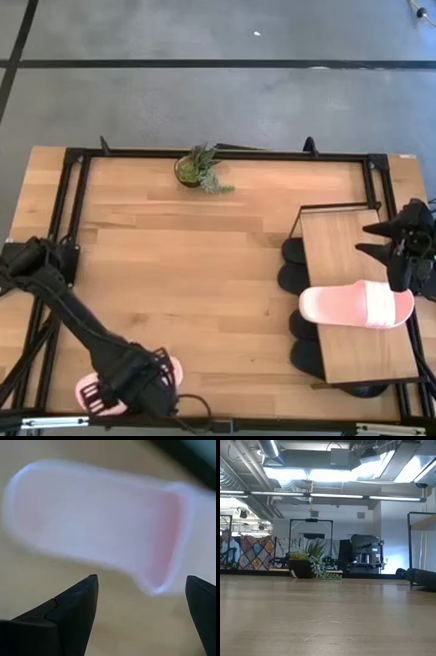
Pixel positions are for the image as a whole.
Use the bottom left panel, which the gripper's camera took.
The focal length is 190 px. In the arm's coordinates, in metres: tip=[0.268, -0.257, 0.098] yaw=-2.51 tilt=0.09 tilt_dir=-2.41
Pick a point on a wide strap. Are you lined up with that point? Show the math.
Wide strap: pixel (136, 539)
Going straight down, the gripper lands at: (129, 542)
Gap right in the picture ≈ 0.007 m
Gap up in the picture ≈ 0.003 m
Picture right, in the arm's axes = (cos(yaw), sin(yaw)) = (cos(-2.51), sin(-2.51)) = (-0.807, -0.590)
Picture up, in the arm's axes = (-sin(yaw), cos(yaw)) = (0.590, -0.807)
Move = gap right · picture right + gap up · picture up = 0.007 · (-0.807, -0.590) + 0.003 · (0.590, -0.807) = (-0.004, -0.007) m
New position = tip + move = (0.268, -0.257) + (-0.004, -0.007) = (0.264, -0.264) m
Length of the move = √((-0.004)² + (-0.007)²) = 0.008 m
Lined up (within 0.02 m)? 0.008 < 0.02, so yes
